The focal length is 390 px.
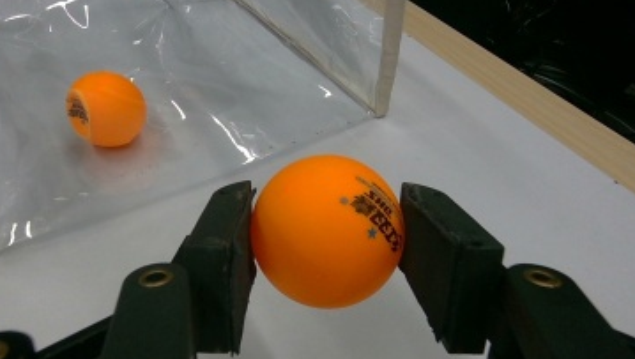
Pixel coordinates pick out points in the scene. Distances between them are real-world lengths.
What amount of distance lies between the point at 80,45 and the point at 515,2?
1.615 m

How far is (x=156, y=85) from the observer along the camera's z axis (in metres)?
0.255

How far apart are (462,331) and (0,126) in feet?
0.846

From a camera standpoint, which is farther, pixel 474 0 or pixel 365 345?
pixel 474 0

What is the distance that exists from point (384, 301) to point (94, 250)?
13.7 centimetres

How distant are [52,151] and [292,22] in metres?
0.218

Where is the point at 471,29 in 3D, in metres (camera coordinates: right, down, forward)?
(0.548, -0.538, 1.422)

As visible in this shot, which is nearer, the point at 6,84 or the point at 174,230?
the point at 174,230

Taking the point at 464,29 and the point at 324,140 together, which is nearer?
the point at 324,140

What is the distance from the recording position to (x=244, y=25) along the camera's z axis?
32.6 centimetres

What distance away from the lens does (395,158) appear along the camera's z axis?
0.802ft

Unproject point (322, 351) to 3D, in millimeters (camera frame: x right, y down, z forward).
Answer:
(2, 72, 158)

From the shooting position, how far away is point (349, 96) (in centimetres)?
28.1

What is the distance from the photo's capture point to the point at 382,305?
0.578 ft

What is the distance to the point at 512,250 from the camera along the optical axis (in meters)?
0.210

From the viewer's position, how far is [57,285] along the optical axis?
0.157 m

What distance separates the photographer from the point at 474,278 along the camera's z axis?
0.239ft

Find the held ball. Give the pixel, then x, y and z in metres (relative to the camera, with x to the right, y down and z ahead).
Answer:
(328, 229), at (0.002, 0.009, 0.072)
